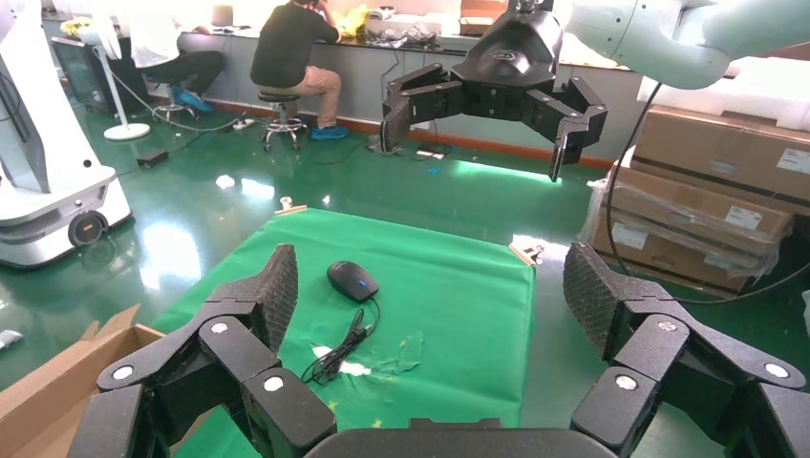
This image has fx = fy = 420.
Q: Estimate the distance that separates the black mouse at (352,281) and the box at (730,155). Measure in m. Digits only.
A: 1.73
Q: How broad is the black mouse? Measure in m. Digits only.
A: 0.06
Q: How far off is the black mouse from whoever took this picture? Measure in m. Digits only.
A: 0.76
